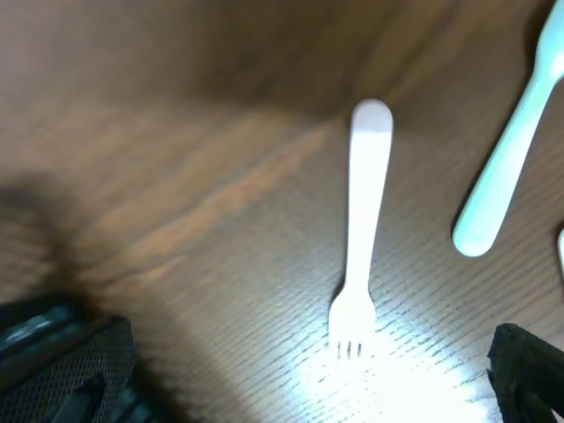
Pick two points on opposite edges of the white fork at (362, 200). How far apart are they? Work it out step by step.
Actual size ≈ 14.9 cm
Edges: (348, 356), (372, 100)
Size in the image = sqrt((372 - 348)^2 + (356 - 100)^2) = 257 px
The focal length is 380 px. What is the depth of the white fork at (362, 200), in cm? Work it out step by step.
Distance = focal length * actual size / size in the image = 380 * 14.9 / 257 = 22.0 cm
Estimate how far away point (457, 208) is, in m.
0.214
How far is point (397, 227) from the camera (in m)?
0.218
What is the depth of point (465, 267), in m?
0.217
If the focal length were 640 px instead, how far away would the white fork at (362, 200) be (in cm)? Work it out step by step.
Distance = focal length * actual size / size in the image = 640 * 14.9 / 257 = 37.1 cm
